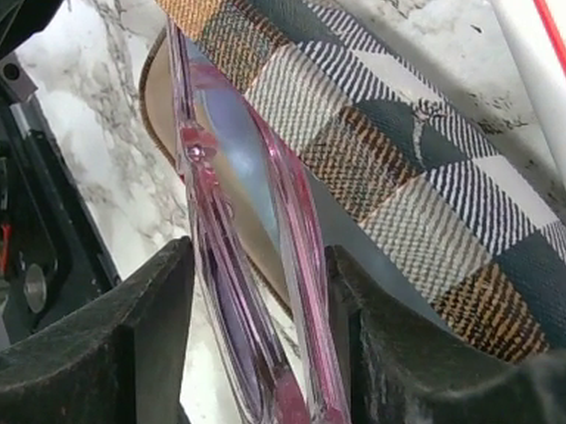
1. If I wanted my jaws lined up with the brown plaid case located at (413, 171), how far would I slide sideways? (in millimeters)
right 27 millimetres
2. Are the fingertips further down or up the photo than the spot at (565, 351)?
up
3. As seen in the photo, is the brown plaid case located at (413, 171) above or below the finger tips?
above
